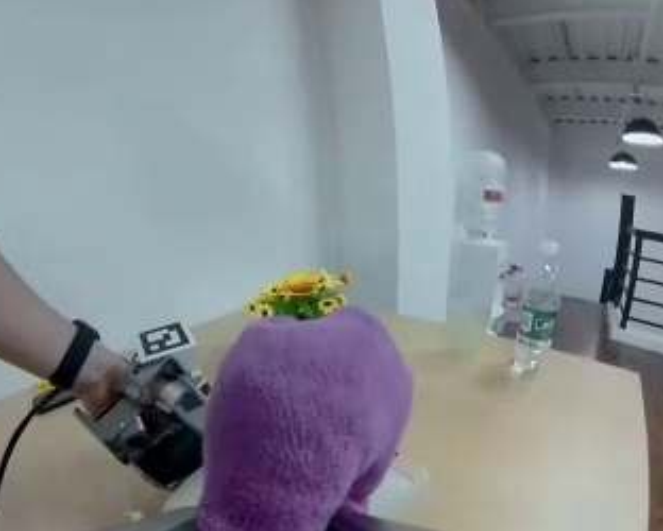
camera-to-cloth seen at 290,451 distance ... 7.7 cm
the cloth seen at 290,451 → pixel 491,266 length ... 189.6 cm
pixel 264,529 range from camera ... 6.6 cm
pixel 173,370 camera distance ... 29.0 cm
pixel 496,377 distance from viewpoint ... 53.9 cm
